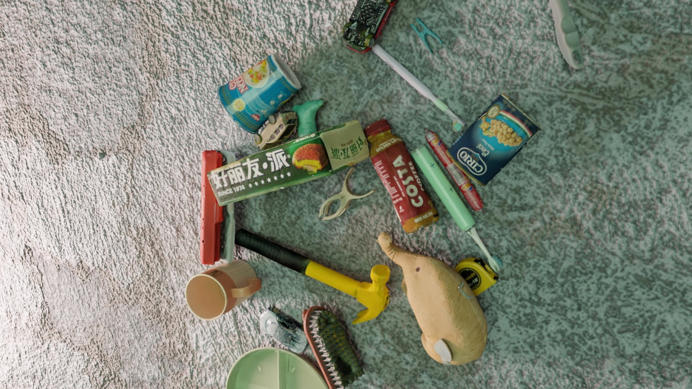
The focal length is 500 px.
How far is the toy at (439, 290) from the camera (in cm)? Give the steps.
Edges: (388, 233), (444, 364)
True size ≈ 21.3 cm
Size in the image = √((444 - 388)² + (364 - 233)²) = 142 px
Depth = focal length × true size / size in the image = 500 × 21.3 / 142 = 75.0 cm
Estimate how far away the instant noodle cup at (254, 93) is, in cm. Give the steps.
Edges: (230, 115), (291, 68)
True size ≈ 12.6 cm
Size in the image = √((291 - 230)² + (115 - 68)²) = 77 px
Depth = focal length × true size / size in the image = 500 × 12.6 / 77 = 81.8 cm
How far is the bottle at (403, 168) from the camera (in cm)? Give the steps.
Edges: (373, 122), (423, 226)
True size ≈ 17.7 cm
Size in the image = √((423 - 373)² + (226 - 122)²) = 115 px
Depth = focal length × true size / size in the image = 500 × 17.7 / 115 = 77.0 cm
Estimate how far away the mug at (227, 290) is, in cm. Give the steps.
Edges: (188, 306), (254, 269)
True size ≈ 13.4 cm
Size in the image = √((254 - 188)² + (306 - 269)²) = 76 px
Depth = focal length × true size / size in the image = 500 × 13.4 / 76 = 88.2 cm
